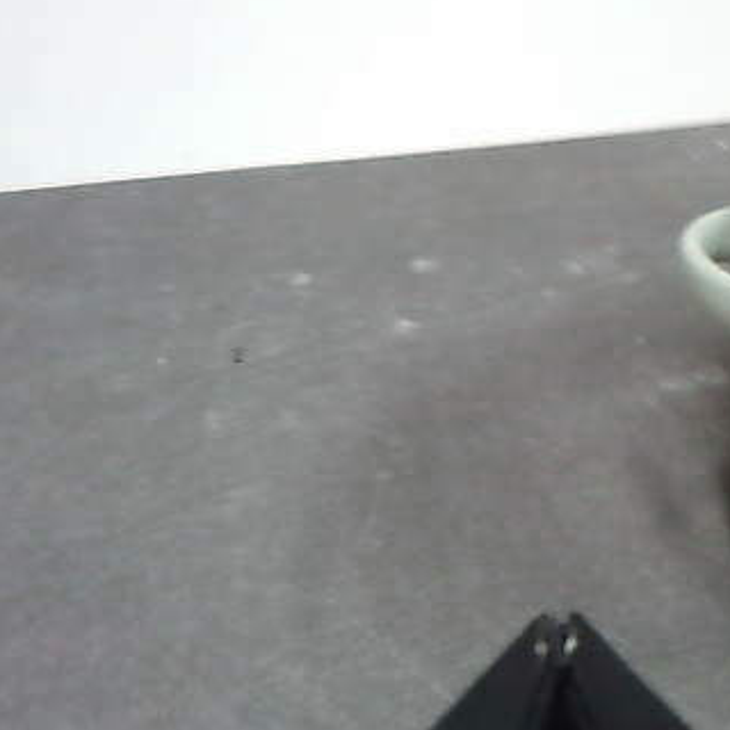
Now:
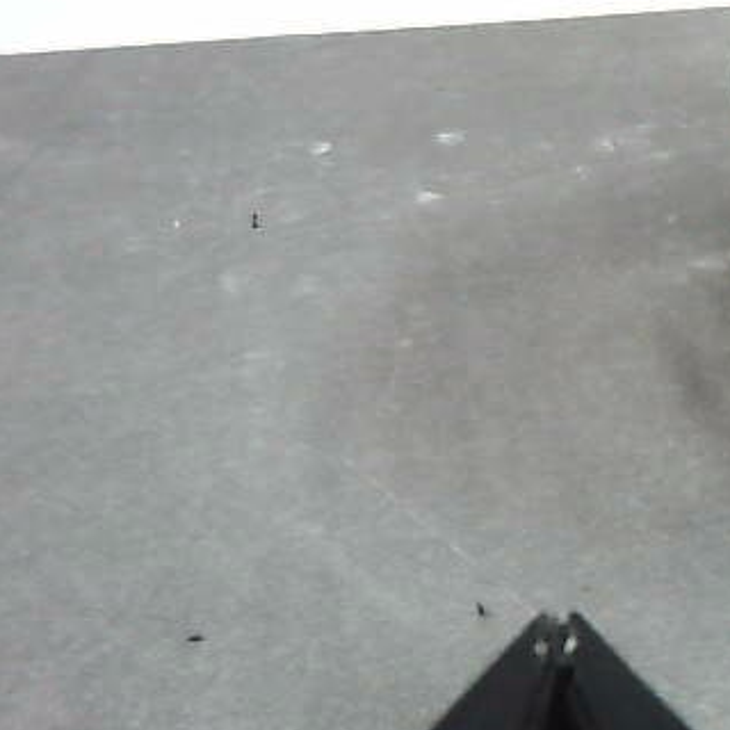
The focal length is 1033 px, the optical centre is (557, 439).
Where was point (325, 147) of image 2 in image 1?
[304, 278]
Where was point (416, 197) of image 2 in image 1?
[393, 326]
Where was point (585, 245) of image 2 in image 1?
[557, 370]
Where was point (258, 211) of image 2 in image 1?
[240, 345]
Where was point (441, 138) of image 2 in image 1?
[416, 265]
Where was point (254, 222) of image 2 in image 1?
[236, 357]
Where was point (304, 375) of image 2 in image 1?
[286, 512]
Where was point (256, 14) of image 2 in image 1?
[237, 148]
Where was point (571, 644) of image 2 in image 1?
on the gripper
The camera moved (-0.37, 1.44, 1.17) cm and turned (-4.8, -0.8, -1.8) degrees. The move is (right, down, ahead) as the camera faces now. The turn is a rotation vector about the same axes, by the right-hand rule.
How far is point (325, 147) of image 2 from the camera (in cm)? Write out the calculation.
Match in image 1: (304, 278)
Lens distortion: small
Without the rotation = (304, 278) rotated by (4.8, 0.8, 1.8) degrees = (322, 181)
Disparity in y = 181 − 147 = 34 px
Pixels from centre = 181 − 439 = -258 px
Depth = (focal length × move down − pixels from centre × move ahead) / disparity = (1033 × 1.44 − (-258) × 1.17) / 34 = (1487.52 − (-301.86)) / 34 = 1789.38 / 34 = 52.6 cm
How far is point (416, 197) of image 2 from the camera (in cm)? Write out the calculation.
Match in image 1: (393, 326)
Lens distortion: small
Without the rotation = (393, 326) rotated by (4.8, 0.8, 1.8) degrees = (411, 233)
Disparity in y = 233 − 197 = 36 px
Pixels from centre = 233 − 439 = -206 px
Depth = (focal length × move down − pixels from centre × move ahead) / disparity = (1033 × 1.44 − (-206) × 1.17) / 36 = (1487.52 − (-241.02)) / 36 = 1728.54 / 36 = 48.0 cm
